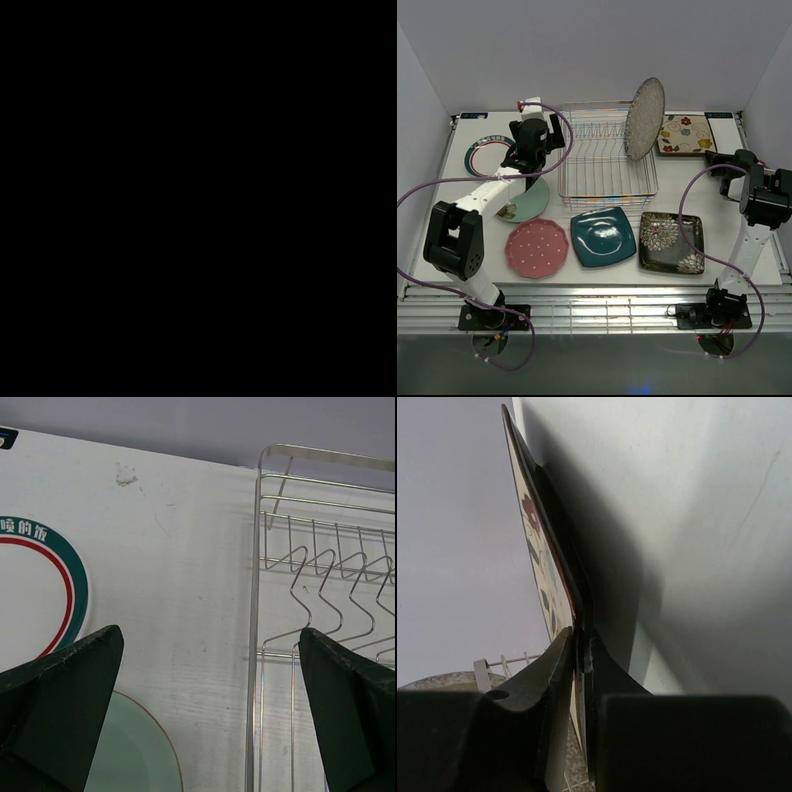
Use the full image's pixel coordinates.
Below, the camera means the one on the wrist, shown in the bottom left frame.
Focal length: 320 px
Question: The white teal-rimmed plate at x=46, y=578, left or right of the fingertips, and how much? In centimetres, please.
Answer: 18.1 to the left

Question: what's the forward distance to the white teal-rimmed plate at x=46, y=578 from the fingertips along the gripper's pointing direction
In centimetres, please. Number only.
Answer: 14.8

Question: If we only count the gripper's forward direction, how far is the rack at x=334, y=561 from the fingertips? In centimetres, please. Number only.
Answer: 20.9

Question: The rack at x=334, y=561, relative to the gripper: left side or right side?
Answer: right

Question: How far to the left or right of where the gripper is pointing is the mint plate at x=137, y=751? In centimetres, please.
Answer: 7.0 to the left

